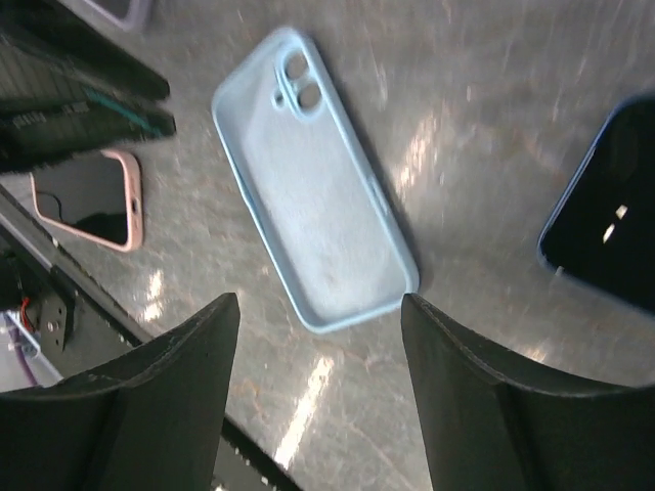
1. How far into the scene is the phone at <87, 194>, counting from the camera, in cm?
The camera is 32.5 cm from the phone at <87, 194>.
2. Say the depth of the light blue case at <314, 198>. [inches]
Depth: 8.8 in.
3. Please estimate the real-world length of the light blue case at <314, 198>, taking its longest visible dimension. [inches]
I make the light blue case at <314, 198> about 6.4 in.
